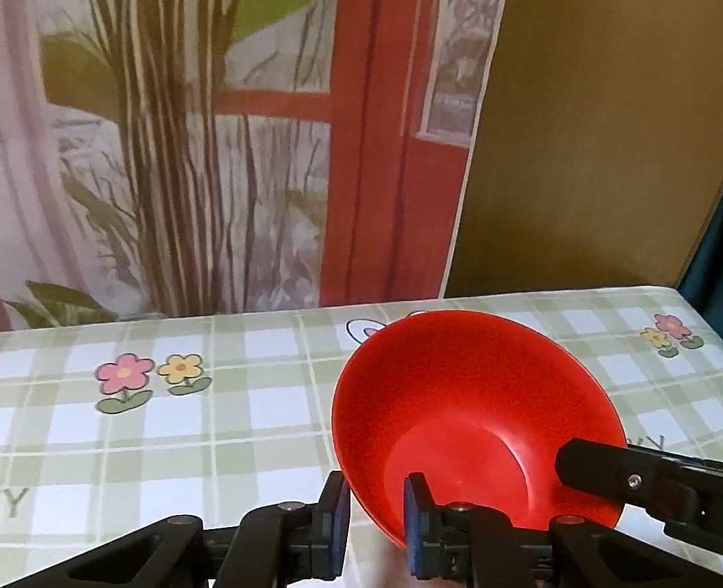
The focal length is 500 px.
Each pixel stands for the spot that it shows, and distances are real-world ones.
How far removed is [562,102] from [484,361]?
264 mm

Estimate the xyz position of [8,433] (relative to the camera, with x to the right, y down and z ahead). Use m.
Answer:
(-0.226, 0.079, 0.252)

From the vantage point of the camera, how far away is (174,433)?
272mm

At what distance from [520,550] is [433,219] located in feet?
1.09

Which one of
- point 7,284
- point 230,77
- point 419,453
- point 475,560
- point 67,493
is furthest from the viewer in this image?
point 7,284

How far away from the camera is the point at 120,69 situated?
26.6 cm

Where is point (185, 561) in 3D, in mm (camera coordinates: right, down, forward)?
(-32, 47, 77)

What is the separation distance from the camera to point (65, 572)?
2.45 inches

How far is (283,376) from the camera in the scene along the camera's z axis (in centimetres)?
31.9

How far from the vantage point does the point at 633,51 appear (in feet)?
1.11

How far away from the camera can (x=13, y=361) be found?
0.30 m

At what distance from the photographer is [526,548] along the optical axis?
0.08 metres

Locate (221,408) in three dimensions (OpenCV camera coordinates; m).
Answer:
(-0.086, 0.068, 0.292)

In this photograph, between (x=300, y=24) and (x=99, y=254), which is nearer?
(x=300, y=24)

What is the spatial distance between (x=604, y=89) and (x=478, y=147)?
125 millimetres

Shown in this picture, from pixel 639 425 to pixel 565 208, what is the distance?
8.21 inches

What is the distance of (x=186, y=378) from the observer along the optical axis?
1.012 ft

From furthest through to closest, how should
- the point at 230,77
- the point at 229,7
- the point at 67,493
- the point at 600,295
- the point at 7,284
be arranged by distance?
the point at 600,295 → the point at 7,284 → the point at 230,77 → the point at 229,7 → the point at 67,493

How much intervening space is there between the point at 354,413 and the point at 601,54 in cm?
35.0

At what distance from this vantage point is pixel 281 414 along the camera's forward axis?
0.29 metres

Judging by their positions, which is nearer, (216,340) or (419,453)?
(419,453)

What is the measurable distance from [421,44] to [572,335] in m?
0.25

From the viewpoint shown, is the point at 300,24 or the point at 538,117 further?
the point at 538,117
